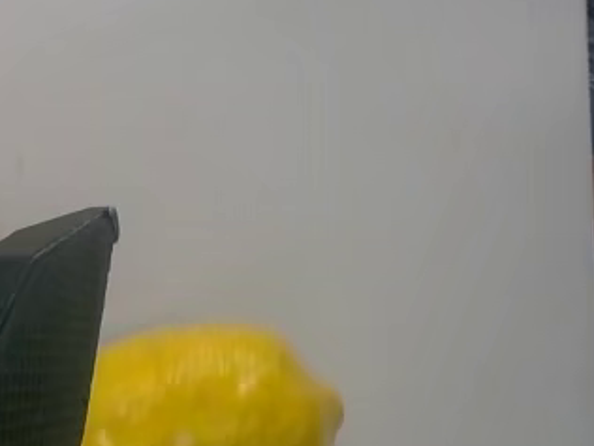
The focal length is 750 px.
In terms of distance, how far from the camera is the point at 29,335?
2.76 inches

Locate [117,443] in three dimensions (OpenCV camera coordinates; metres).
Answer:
(-0.037, 0.046, 0.156)

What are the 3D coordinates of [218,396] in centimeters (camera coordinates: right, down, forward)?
(-1.7, 3.7, 16.3)

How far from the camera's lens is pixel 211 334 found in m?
0.176

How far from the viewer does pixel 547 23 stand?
32.7 centimetres

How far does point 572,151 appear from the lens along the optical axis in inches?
11.20

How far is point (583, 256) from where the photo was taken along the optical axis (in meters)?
0.258

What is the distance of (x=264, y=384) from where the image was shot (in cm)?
16.6

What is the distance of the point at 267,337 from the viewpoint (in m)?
0.178

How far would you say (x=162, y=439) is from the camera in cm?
15.7

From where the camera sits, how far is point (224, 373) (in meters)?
0.165

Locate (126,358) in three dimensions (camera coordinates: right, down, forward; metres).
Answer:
(-0.039, 0.030, 0.168)
